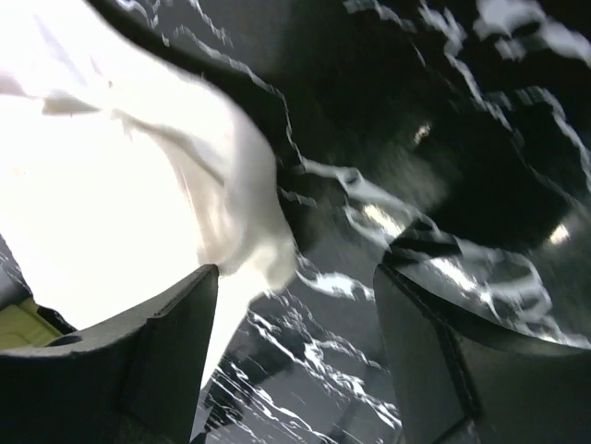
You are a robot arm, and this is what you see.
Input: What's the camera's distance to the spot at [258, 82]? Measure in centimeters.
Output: 12.8 cm
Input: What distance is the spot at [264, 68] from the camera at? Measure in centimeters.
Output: 12.3 cm
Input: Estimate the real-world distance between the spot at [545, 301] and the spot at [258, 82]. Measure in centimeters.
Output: 12.5 cm
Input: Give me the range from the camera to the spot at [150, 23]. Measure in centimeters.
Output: 13.7 cm
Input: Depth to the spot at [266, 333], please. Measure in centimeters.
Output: 25.4 cm
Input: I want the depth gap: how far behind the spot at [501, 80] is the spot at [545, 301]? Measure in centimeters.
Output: 3.2 cm
